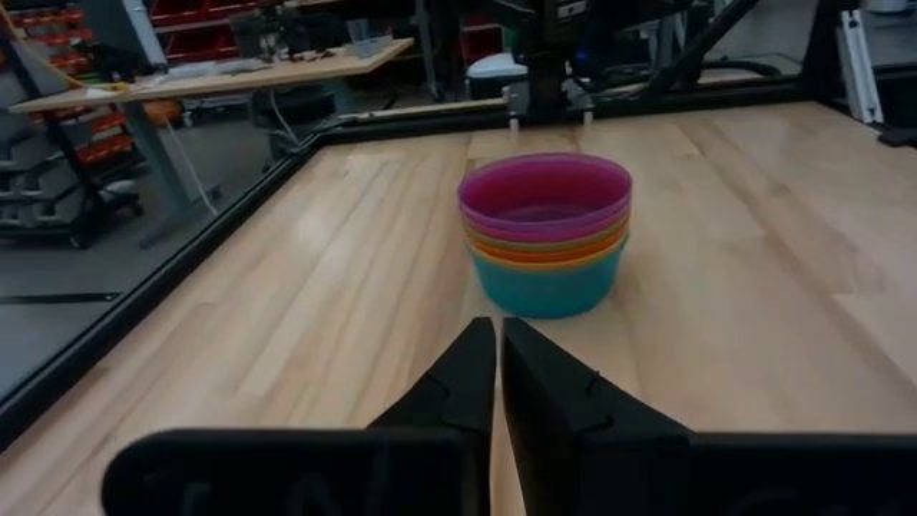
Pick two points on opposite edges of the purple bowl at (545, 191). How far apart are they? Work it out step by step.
True size ≈ 11.6 cm
Edge pixels: (459, 193), (629, 193)
Apparent size = 629 − 459 = 170 px
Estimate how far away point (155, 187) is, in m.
3.621
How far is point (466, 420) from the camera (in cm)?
6.1
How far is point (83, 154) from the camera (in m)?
3.113
